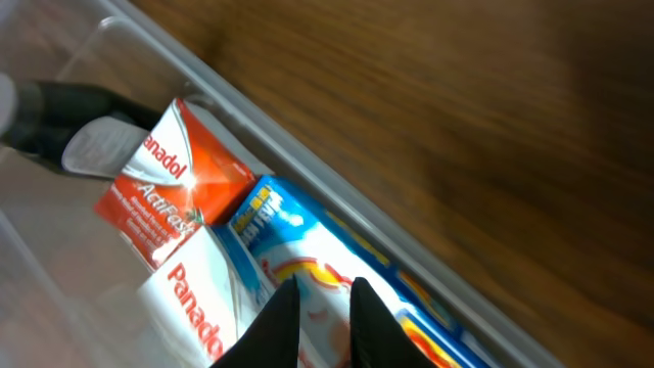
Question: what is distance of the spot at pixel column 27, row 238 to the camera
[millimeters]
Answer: ~250 millimeters.

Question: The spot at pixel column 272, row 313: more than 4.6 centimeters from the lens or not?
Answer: Yes.

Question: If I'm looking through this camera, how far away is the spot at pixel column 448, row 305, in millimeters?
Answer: ~174 millimeters.

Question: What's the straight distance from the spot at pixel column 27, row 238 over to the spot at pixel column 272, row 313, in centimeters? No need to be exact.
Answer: ~28 centimeters.

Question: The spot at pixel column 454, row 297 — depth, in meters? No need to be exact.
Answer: ~0.17 meters.

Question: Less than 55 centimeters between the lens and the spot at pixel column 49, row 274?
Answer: Yes.

